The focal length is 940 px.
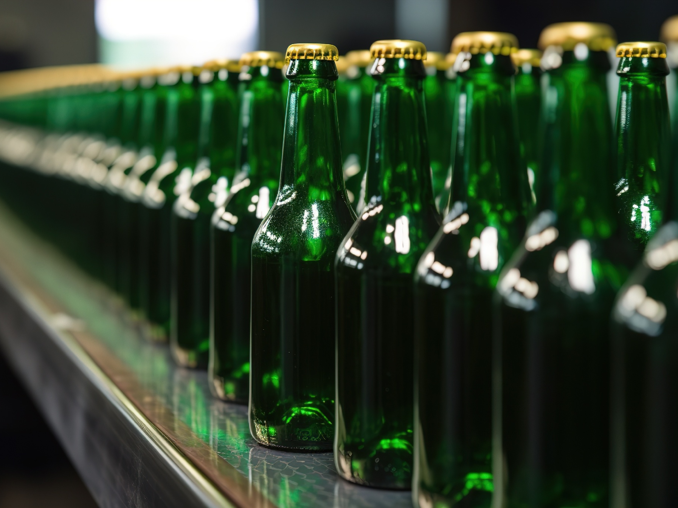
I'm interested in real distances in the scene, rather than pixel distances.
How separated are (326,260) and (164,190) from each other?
0.44m

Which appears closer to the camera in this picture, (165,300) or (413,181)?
(413,181)

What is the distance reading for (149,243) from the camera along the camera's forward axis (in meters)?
1.07

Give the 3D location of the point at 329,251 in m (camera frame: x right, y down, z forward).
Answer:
(-0.01, 0.00, 0.66)

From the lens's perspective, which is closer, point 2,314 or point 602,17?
point 2,314

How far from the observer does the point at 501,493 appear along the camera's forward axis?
1.50ft

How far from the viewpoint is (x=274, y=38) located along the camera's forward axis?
4.91 metres

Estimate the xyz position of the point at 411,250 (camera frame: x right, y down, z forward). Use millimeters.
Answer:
(44, -2, 569)

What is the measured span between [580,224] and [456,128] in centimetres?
12

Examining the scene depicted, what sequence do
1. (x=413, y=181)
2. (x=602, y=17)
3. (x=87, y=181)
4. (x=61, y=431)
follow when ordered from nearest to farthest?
(x=413, y=181) < (x=61, y=431) < (x=87, y=181) < (x=602, y=17)

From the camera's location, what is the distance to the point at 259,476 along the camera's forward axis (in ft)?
2.00

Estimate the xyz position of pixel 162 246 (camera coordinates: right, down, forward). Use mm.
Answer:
(-196, -8, 1030)

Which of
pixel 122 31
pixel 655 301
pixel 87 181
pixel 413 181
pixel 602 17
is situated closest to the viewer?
pixel 655 301

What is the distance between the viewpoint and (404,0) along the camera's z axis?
4310 millimetres

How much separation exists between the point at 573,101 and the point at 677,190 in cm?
8

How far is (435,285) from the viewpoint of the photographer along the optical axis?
0.51m

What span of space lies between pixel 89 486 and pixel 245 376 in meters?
0.19

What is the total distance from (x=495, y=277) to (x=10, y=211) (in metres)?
2.09

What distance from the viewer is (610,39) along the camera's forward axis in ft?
1.43

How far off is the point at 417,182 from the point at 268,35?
4451mm

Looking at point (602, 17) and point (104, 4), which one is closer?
point (602, 17)

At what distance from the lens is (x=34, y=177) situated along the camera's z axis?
6.45ft

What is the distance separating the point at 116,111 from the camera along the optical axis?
138cm
